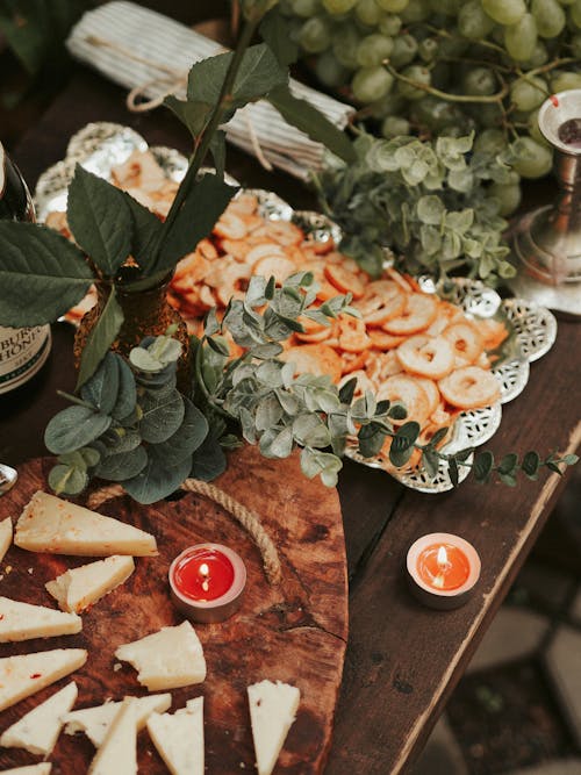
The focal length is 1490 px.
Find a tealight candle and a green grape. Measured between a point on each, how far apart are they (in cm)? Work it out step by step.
Tealight candle: at (443, 569), depth ≈ 78.3 cm
Green grape: at (521, 38), depth ≈ 87.3 cm
Difference across the image ≈ 30.4 cm
Depth difference = 87.3 - 78.3 = 9.0 cm
Total distance = sqrt(difference across the image^2 + depth difference^2) = sqrt(30.4^2 + 9.0^2) = 31.7 cm
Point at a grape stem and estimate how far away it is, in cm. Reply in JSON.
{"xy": [446, 94], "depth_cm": 91.7}
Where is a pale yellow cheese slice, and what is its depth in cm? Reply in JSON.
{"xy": [77, 530], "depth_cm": 75.1}
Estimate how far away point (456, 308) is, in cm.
87.8
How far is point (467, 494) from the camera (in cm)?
82.5
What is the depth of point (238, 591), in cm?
73.3
